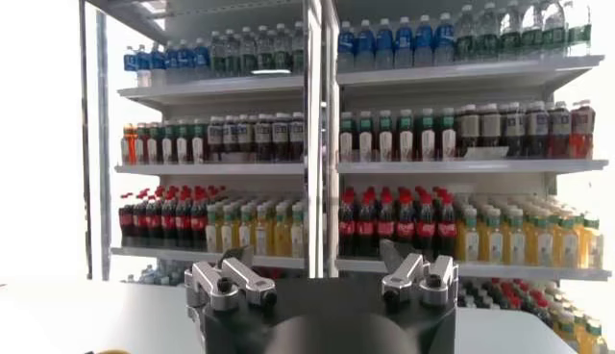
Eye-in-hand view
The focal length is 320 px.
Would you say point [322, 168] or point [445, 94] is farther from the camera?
Point [445, 94].
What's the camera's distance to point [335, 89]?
120.6cm.
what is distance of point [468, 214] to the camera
109.1cm.
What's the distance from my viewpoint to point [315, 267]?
109.7cm.
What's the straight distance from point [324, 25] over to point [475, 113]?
62.2cm.
